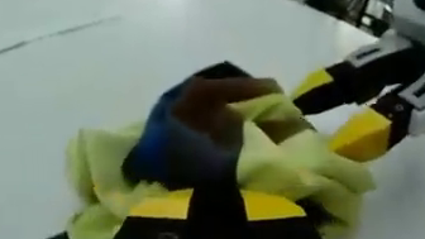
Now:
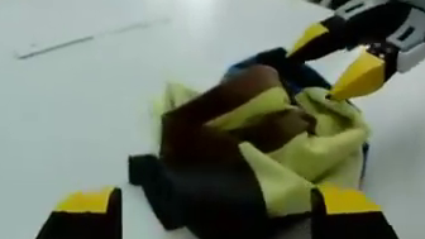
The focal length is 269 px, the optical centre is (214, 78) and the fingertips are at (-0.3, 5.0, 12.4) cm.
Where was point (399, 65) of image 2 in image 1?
[411, 127]
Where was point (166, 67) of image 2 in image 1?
[113, 79]
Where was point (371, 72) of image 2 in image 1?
[373, 135]
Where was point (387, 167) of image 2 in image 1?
[380, 221]
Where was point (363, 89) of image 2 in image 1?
[362, 155]
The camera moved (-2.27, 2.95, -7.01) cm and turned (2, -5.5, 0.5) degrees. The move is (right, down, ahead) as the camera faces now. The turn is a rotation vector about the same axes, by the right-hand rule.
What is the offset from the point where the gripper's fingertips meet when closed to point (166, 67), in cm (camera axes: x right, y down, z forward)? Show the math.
Same point in image 1: (113, 79)
Lens distortion: too large to triangulate
Depth by eye ≈ 34.5 cm
Right of the camera = (x − centre x) × depth / focal length = (166 − 214) × 34.5 / 269 = -6.2 cm
Down from the camera = (y − centre y) × depth / focal length = (67 − 78) × 34.5 / 269 = -1.4 cm
From the fingertips = (right, down, depth) − fingertips = (-6.2, -1.4, 34.5) − (-0.3, 5.0, 12.4) = (-5.9, -6.4, 22.1) cm
Is that point where the fingertips would close? no
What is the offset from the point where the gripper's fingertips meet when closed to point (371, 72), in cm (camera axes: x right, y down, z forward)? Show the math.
Same point in image 1: (373, 135)
Lens distortion: too large to triangulate
Depth by eye ≈ 17.2 cm
Right of the camera ≈ 11.4 cm
Down from the camera ≈ -0.4 cm
From the fingertips = (right, down, depth) − fingertips = (11.4, -0.4, 17.2) − (-0.3, 5.0, 12.4) = (11.7, -5.4, 4.8) cm
Is that point where the fingertips would close? no
